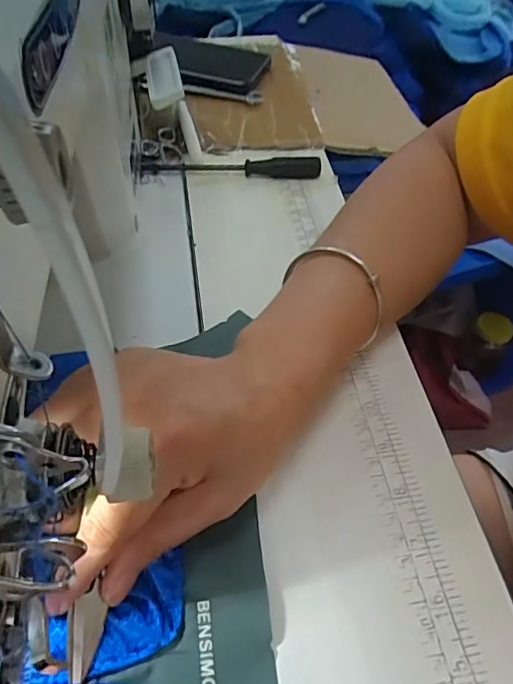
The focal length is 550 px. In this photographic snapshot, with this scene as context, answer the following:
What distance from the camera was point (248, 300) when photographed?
50.7cm

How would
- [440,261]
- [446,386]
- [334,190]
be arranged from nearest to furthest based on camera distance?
[440,261] < [334,190] < [446,386]

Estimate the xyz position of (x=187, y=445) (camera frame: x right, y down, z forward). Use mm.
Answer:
(-26, 39, 207)

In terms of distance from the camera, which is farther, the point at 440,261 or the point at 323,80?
the point at 323,80

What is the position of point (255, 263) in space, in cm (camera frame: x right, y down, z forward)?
(-0.1, -6.9, 48.3)

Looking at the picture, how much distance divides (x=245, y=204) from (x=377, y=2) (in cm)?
62.1

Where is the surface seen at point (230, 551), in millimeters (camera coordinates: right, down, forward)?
(-12, 95, 248)

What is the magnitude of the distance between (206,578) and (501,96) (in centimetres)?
30.6

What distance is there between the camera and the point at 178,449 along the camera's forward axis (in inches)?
8.10

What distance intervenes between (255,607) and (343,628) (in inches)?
1.49

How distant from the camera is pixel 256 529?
0.826 feet

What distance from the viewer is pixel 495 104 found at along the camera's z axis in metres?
0.319

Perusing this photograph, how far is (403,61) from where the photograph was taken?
2.732 ft

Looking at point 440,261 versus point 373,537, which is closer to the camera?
point 373,537

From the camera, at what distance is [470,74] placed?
0.907m

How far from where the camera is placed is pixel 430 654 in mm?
226

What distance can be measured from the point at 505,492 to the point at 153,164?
396 millimetres

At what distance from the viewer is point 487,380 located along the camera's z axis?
1.184m

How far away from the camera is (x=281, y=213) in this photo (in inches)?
17.66

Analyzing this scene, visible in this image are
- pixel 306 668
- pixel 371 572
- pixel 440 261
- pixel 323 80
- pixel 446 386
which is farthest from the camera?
pixel 446 386

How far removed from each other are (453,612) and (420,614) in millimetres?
15

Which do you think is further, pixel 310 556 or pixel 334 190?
pixel 334 190

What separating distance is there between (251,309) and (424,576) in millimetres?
311
